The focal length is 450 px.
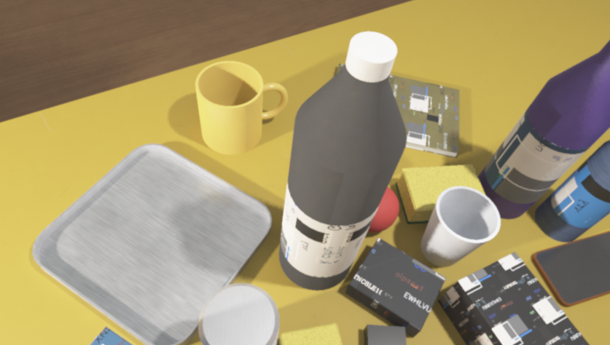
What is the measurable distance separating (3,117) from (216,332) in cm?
136.5

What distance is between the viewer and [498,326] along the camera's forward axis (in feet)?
1.442

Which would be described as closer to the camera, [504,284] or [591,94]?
[591,94]

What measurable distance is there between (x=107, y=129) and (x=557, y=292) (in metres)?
0.611

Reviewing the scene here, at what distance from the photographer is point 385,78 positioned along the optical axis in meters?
0.289

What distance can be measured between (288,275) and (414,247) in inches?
6.40

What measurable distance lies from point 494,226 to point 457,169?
11.8 cm

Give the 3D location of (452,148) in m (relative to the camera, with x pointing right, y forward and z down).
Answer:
(0.211, 0.638, -0.035)

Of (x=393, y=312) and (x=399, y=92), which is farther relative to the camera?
(x=399, y=92)

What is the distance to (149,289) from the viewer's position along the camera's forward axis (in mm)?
488

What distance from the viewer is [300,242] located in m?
0.428

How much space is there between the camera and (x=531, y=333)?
17.27 inches

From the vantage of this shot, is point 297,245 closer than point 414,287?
Yes

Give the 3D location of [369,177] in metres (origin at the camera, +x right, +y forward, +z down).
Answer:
(0.047, 0.325, 0.003)

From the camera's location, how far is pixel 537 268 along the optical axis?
55.1cm

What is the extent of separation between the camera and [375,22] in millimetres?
810

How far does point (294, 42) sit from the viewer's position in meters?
0.756
